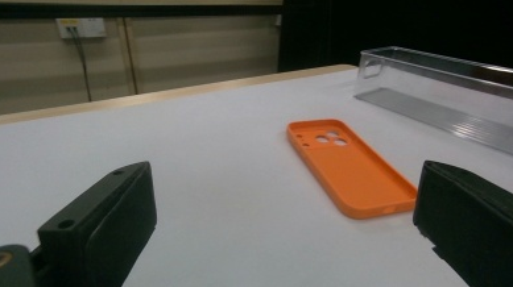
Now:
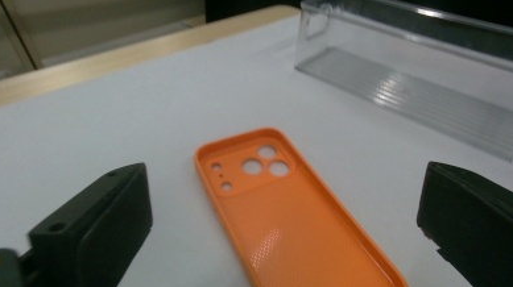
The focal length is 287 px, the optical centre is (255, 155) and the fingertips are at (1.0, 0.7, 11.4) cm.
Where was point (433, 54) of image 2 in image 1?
[465, 92]
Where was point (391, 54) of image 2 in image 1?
[431, 93]
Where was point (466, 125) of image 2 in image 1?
[488, 138]
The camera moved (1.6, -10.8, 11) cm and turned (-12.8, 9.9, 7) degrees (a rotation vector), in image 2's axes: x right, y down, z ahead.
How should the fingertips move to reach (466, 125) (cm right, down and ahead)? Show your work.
Same point in image 1: (488, 138)
Lens distortion: small
With the camera's turn undone = (488, 138) rotated by (12.8, -9.9, -7) degrees = (416, 53)
Parallax in y = 53 - 125 = -72 px
Pixels from centre = 53 - 155 = -102 px
Depth = (focal length * move down - pixels from centre * move ahead) / parallax = (287 * (-10.8) - (-102) * 11) / (-72) = (-3099.6 - (-1122)) / (-72) = -1977.6 / (-72) = 27.5 cm
Right of the camera ~ 20.4 cm
Down from the camera ~ -2.9 cm
From the fingertips = (right, down, depth) - fingertips = (20.4, -2.9, 27.5) - (1.0, 0.7, 11.4) = (19.4, -3.6, 16.1) cm
Would closing now pinch that exact spot? no
